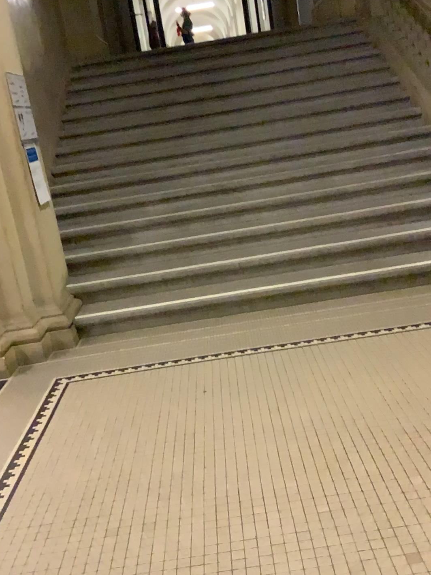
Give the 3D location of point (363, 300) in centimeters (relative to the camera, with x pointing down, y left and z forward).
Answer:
(9, -98, 431)

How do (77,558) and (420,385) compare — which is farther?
(420,385)

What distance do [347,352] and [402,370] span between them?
417 mm

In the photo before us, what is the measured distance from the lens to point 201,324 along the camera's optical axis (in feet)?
14.1

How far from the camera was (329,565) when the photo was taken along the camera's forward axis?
1.99 m

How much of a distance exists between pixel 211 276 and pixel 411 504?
2.76 m

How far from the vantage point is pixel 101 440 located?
297 centimetres

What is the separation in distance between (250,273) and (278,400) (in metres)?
1.76

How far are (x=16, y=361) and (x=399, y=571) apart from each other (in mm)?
2876

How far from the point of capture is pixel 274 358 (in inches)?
143

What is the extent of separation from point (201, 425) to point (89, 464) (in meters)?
0.53

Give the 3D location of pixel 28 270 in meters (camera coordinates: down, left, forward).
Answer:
(-0.12, 1.24, 4.30)

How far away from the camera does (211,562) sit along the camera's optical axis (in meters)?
2.08

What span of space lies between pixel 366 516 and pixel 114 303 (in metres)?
2.78

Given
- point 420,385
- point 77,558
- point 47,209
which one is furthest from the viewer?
point 47,209

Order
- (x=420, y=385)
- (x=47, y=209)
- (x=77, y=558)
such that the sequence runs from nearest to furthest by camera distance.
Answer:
(x=77, y=558) < (x=420, y=385) < (x=47, y=209)

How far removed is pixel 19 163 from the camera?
13.7 ft

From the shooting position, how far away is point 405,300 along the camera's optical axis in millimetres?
4148

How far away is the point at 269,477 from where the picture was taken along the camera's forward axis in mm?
2485

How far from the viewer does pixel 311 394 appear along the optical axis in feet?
10.2

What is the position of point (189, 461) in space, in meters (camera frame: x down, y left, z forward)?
(0.71, 0.10, 2.68)
